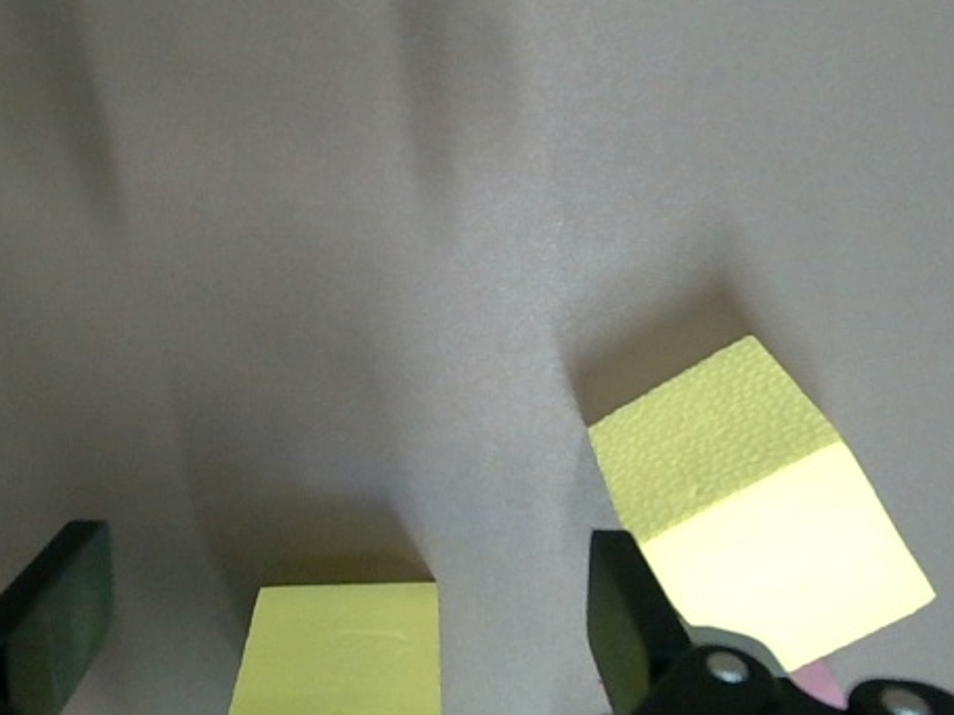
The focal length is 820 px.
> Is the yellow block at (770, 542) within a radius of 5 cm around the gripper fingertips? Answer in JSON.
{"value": false}
